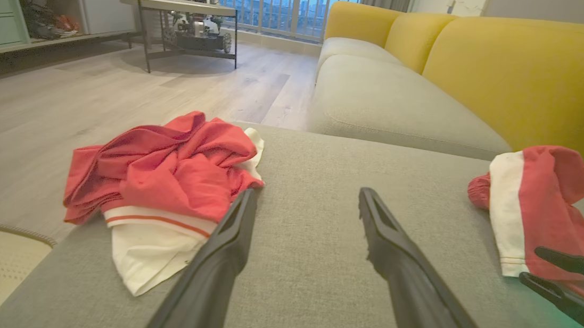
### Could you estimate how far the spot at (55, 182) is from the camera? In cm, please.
about 83.5 cm

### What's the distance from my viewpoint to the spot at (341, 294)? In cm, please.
about 20.9 cm

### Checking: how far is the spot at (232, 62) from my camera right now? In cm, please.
about 254.7 cm

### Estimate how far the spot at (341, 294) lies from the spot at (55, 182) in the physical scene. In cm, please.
about 101.2 cm

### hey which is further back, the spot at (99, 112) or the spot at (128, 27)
the spot at (128, 27)

